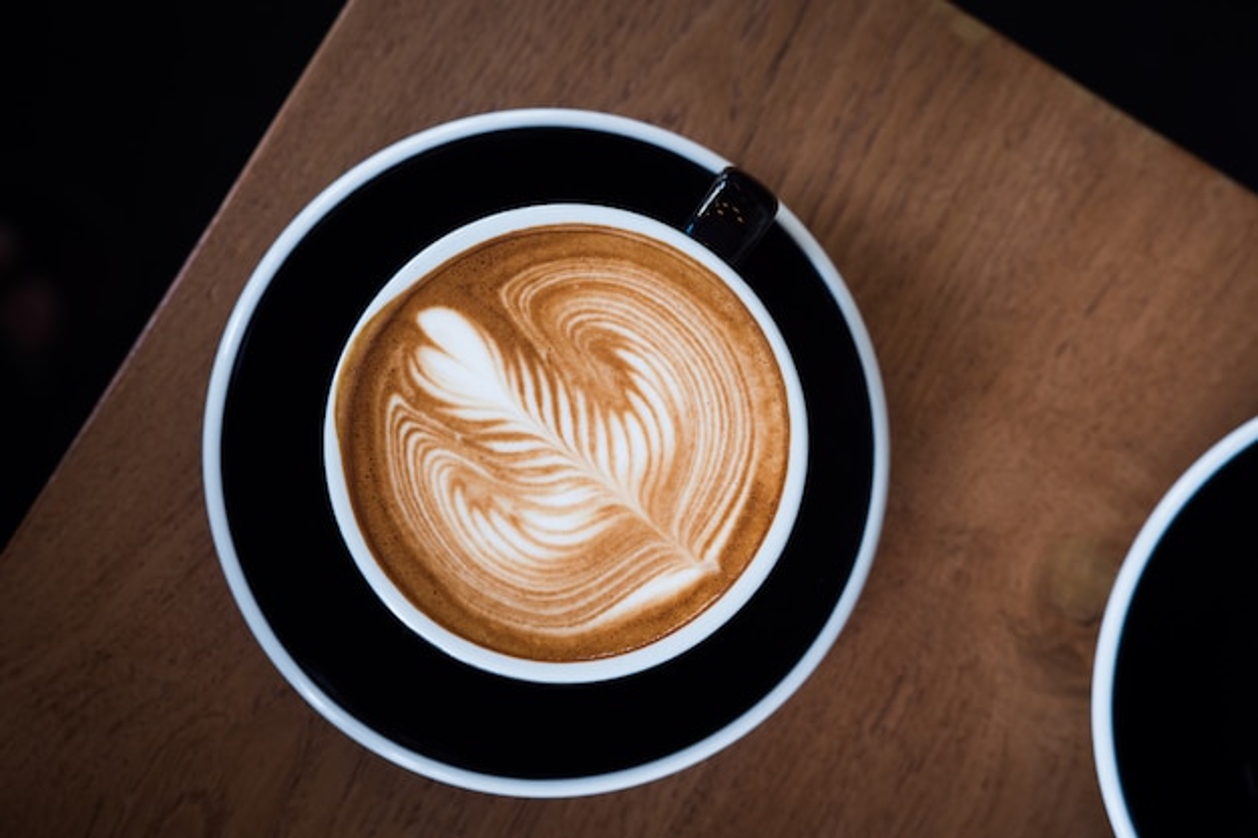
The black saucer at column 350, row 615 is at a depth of 34.8 cm.
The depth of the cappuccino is 34.1 cm.
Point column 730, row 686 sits 34.8 cm from the camera.
